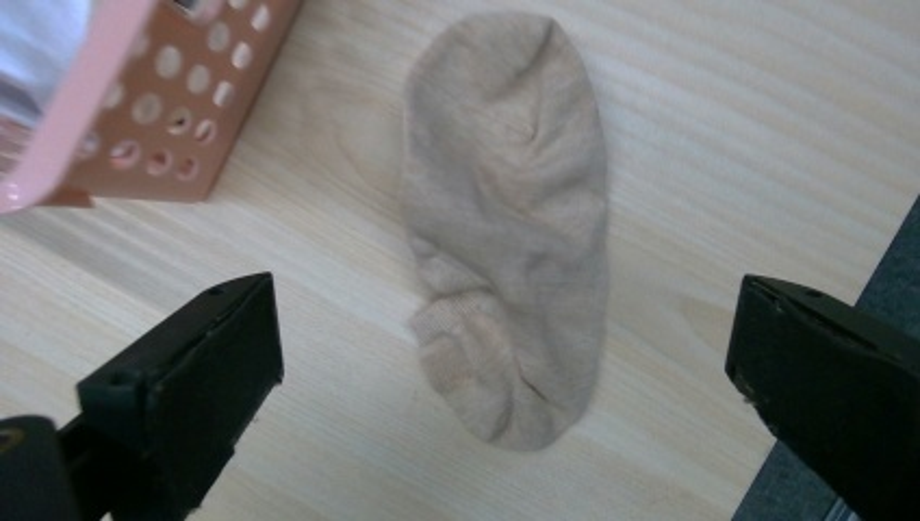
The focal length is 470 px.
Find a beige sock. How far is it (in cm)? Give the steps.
Location: (506, 157)
Edge pixels: (409, 231), (604, 231)
Span in the image = 604 - 409 = 195 px
True span: about 7.6 cm
Distance from the camera = focal length * true span / span in the image = 470 * 7.6 / 195 = 18.3 cm
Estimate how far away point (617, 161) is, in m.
0.18
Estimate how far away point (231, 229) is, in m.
0.19
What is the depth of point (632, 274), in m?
0.18
